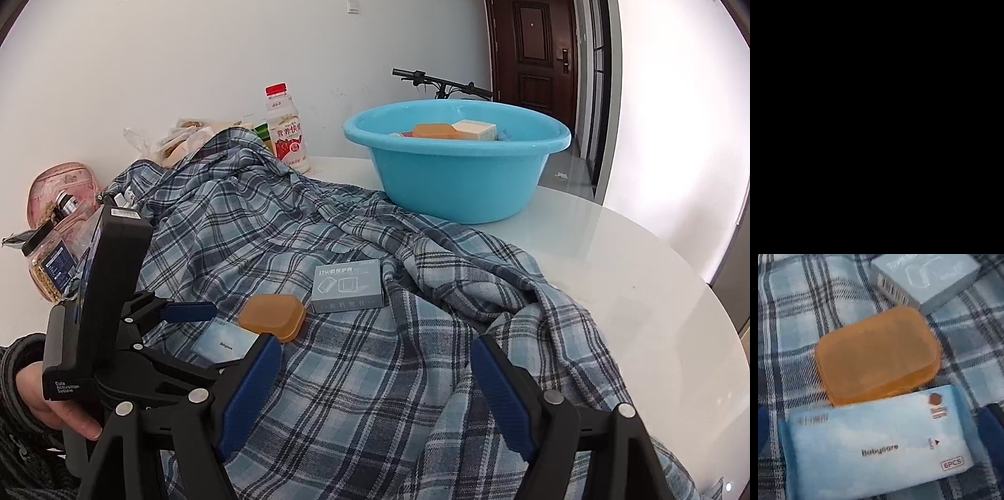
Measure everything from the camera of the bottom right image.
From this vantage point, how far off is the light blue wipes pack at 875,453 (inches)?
4 in.
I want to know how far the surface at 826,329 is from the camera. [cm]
16 cm.
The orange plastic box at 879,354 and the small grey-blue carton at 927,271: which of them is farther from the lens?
The small grey-blue carton.
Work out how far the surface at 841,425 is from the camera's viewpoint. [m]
0.11 m.
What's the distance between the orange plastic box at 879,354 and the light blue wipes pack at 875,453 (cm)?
5 cm.
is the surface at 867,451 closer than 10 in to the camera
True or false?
True.
